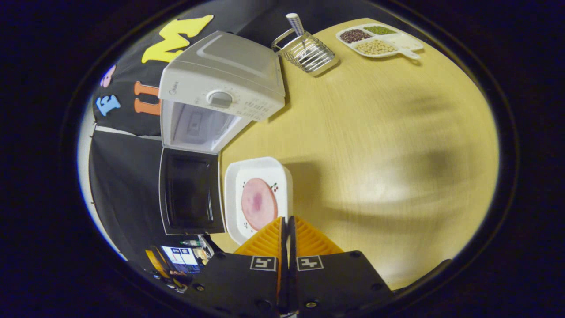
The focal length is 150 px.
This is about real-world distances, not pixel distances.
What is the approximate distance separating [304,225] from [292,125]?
0.197 meters

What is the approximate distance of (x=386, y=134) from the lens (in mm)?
136

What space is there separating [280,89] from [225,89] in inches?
4.62

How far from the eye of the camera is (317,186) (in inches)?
8.07

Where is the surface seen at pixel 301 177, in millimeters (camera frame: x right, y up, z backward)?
(29, -30, -229)

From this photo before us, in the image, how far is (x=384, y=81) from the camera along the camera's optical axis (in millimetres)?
126

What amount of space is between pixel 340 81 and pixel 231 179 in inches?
10.47

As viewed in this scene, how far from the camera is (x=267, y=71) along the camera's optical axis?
0.241m

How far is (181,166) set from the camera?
16.44 inches

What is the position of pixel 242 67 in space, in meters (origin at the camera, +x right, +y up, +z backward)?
(-0.075, 0.194, -0.193)

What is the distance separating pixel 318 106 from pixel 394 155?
0.147 meters

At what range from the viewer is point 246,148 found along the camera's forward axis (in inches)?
14.65

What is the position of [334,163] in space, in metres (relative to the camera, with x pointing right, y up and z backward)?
(0.072, -0.002, -0.188)

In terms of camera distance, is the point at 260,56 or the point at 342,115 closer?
the point at 342,115

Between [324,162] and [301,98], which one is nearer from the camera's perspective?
[324,162]

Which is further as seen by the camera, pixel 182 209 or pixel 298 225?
pixel 182 209

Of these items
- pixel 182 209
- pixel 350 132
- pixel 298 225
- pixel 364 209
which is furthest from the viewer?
pixel 182 209

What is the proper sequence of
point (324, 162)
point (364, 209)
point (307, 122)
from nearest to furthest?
point (364, 209) → point (324, 162) → point (307, 122)

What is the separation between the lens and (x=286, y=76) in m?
0.283

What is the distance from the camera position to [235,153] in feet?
1.392

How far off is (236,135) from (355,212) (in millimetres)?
409

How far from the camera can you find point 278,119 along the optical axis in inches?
11.23

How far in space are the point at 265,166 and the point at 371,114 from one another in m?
0.164
